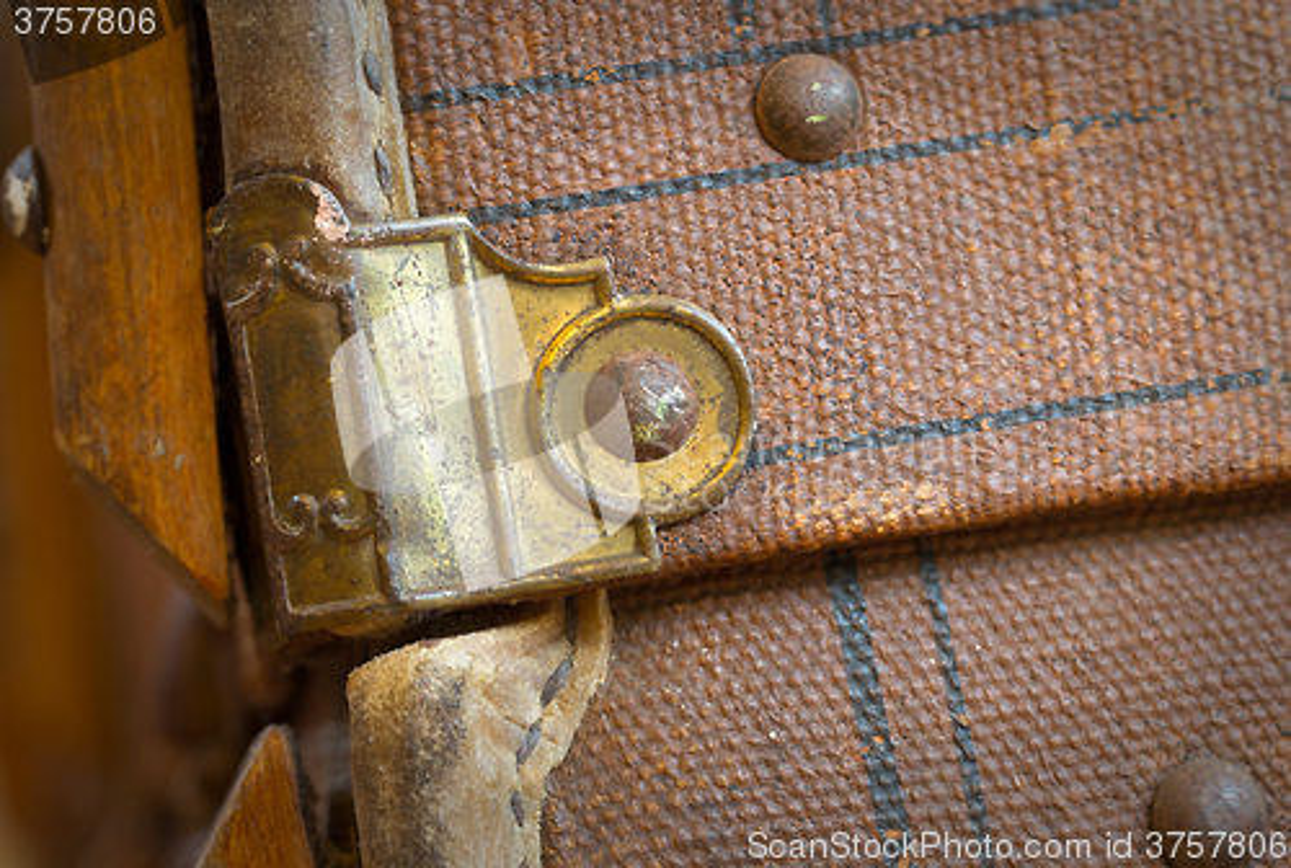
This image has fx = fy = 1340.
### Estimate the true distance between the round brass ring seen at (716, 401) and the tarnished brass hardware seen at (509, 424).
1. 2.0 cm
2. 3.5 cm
1

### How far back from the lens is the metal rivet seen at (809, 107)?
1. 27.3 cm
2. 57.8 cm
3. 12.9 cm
3

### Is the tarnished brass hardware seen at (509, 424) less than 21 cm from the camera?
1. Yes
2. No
1

